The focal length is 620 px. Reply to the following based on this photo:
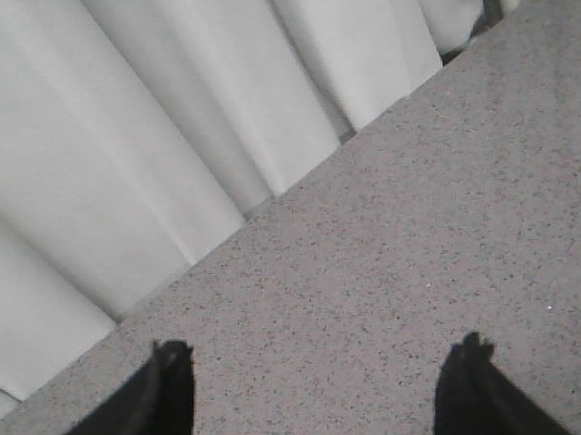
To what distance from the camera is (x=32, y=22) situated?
0.40 metres

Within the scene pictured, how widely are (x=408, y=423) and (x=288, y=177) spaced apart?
27.7cm

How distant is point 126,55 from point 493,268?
339 millimetres

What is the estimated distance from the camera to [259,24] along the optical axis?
52.5cm

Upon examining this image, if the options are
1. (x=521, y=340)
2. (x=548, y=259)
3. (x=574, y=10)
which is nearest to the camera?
(x=521, y=340)

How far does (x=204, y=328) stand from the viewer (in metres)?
0.56

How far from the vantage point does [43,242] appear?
53.2 centimetres

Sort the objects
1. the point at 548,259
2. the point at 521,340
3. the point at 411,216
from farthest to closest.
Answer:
the point at 411,216 > the point at 548,259 > the point at 521,340

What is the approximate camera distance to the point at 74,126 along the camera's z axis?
1.538ft

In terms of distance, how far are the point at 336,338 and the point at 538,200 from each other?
0.21 m

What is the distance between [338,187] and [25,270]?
11.41 inches

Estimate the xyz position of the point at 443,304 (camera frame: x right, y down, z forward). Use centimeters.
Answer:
(12.3, 7.0, 49.4)

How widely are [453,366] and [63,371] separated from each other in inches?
21.32

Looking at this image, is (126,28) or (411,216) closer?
(126,28)

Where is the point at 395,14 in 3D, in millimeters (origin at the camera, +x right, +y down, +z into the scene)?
(102, -196, 595)

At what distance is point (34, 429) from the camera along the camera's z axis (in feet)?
1.80

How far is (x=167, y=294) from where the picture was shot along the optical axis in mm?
599

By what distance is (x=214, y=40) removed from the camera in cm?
49.2

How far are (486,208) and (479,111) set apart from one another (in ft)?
0.42

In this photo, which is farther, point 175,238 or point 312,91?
point 312,91

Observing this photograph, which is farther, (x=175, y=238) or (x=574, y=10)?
(x=574, y=10)

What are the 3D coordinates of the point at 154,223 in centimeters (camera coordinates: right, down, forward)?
(-12.0, 0.5, 55.3)

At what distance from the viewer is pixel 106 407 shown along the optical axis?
87mm
